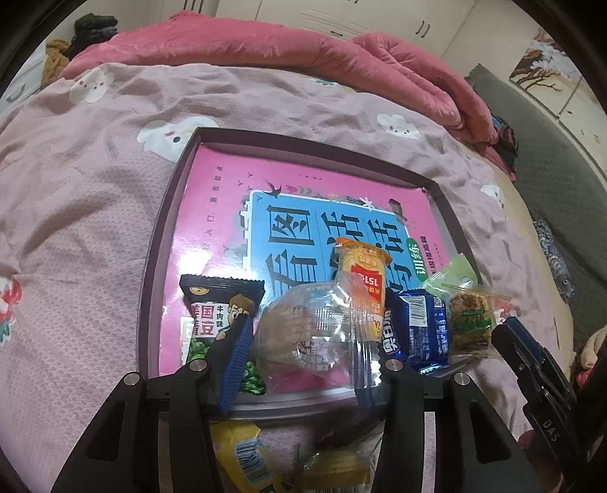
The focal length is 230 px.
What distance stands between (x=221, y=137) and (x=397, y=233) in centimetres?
20.3

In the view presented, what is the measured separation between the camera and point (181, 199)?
0.544ft

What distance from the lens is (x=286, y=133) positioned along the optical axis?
0.802ft

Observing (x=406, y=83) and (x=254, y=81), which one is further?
(x=406, y=83)

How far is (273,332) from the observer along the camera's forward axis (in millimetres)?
98

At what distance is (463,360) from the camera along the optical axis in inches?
6.11

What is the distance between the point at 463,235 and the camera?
0.757 ft

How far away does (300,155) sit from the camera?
227 millimetres

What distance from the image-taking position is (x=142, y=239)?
14.2cm

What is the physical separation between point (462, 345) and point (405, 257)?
0.341ft

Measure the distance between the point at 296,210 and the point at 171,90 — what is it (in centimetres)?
24.8

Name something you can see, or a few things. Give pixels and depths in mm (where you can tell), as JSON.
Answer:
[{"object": "clear crinkly plastic bun packet", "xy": [315, 338]}, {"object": "dark rectangular tray", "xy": [152, 288], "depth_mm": 117}]

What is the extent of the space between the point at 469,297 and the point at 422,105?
27.06 inches

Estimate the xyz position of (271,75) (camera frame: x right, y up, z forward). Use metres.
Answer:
(-0.046, 0.303, 0.297)

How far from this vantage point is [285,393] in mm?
113

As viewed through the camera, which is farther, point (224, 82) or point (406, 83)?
point (406, 83)

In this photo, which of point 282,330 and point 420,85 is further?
point 420,85

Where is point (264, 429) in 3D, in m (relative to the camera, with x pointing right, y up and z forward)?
(-0.020, -0.102, 0.113)
